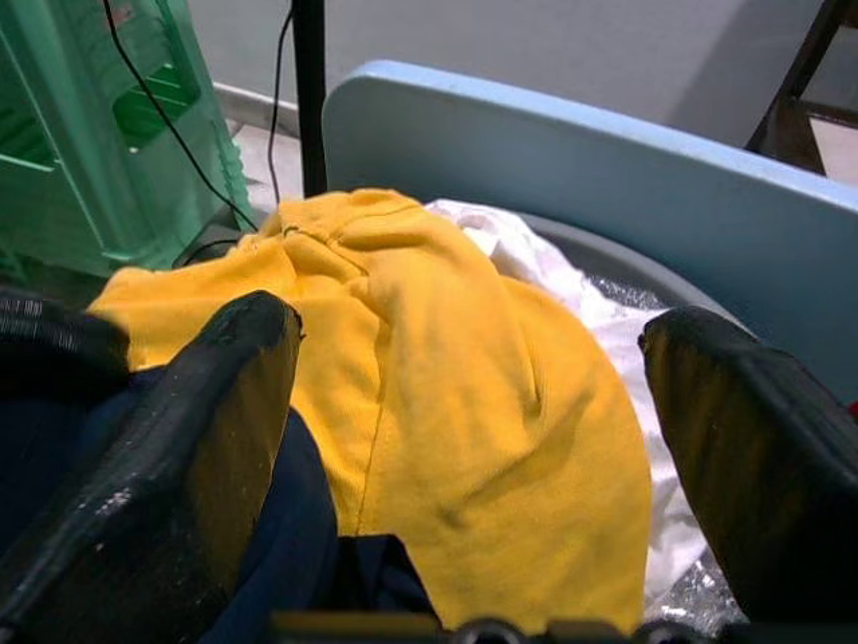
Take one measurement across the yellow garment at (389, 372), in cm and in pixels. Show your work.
Actual size: about 19.4 cm
Opposite edges: (239, 248), (642, 581)
Size in the image = sqrt((642 - 239)^2 + (581 - 248)^2) = 523 px
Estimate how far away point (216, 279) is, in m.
0.21
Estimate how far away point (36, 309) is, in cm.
16.8
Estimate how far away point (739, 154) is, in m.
0.25
